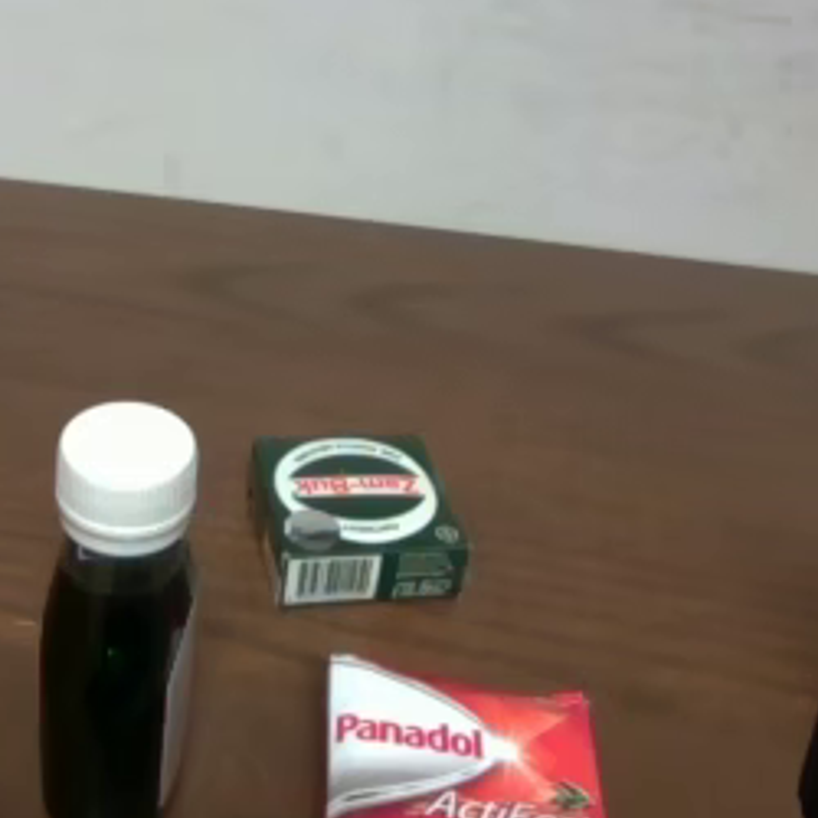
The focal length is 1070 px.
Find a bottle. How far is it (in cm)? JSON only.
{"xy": [119, 613], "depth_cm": 22.9}
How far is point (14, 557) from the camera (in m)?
0.35
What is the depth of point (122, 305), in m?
0.51
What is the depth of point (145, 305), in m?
0.51
